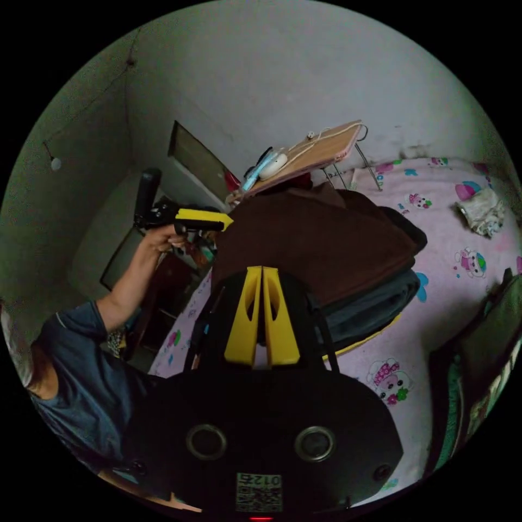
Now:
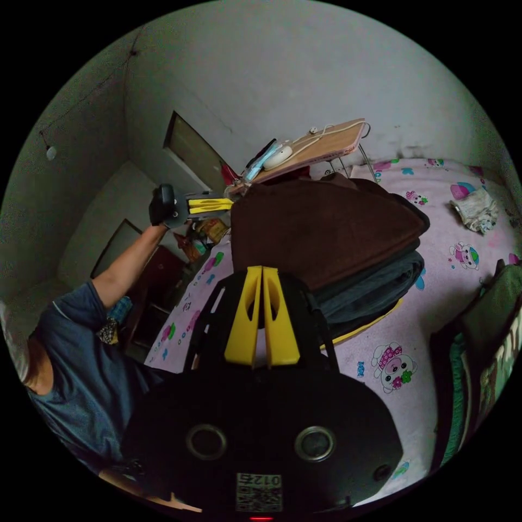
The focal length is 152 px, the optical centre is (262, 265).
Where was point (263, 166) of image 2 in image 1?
[259, 176]
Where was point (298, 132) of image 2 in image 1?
[296, 138]
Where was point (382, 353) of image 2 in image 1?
[378, 369]
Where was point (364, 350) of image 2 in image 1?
[359, 365]
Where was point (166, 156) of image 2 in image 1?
[171, 164]
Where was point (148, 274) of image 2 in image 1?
[156, 280]
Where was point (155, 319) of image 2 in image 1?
[163, 325]
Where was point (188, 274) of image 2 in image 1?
[196, 280]
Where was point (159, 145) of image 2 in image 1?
[163, 154]
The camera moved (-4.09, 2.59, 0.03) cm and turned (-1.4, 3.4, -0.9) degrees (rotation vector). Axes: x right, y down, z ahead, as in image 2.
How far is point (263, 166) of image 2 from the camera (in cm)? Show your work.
Same point in image 1: (259, 176)
Lens distortion: too large to triangulate
Depth ≈ 51.6 cm
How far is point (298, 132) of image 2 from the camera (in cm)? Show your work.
Same point in image 1: (296, 138)
Lens distortion: too large to triangulate
Depth ≈ 77.6 cm
